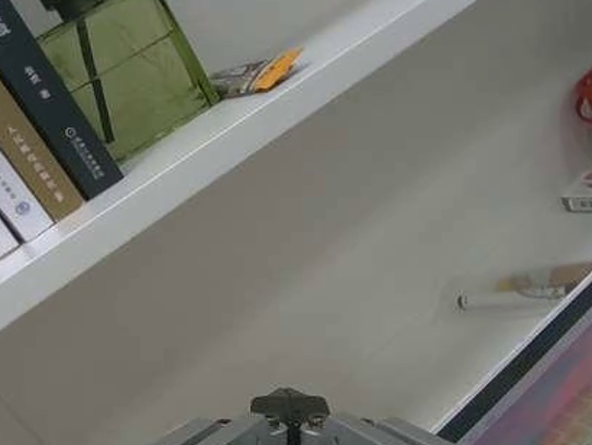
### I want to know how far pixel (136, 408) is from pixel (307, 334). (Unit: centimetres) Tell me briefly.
approx 19.3 cm

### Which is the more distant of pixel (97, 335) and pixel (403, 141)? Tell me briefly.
That's pixel (403, 141).

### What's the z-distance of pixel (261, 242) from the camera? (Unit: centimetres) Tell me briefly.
Depth: 56.9 cm.

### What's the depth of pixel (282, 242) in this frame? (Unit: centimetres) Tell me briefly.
Roughly 58.2 cm from the viewpoint.

